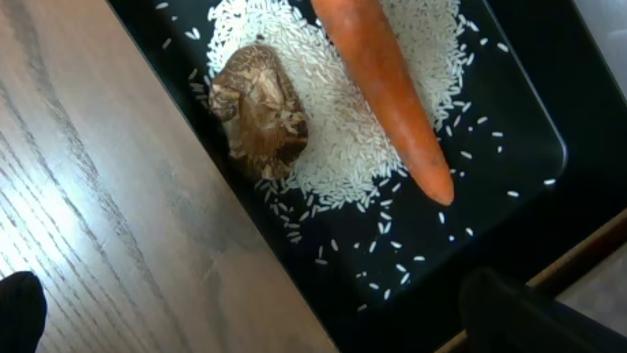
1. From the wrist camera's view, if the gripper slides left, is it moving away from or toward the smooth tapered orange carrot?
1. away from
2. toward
1
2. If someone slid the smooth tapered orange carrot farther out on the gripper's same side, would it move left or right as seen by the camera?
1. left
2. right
2
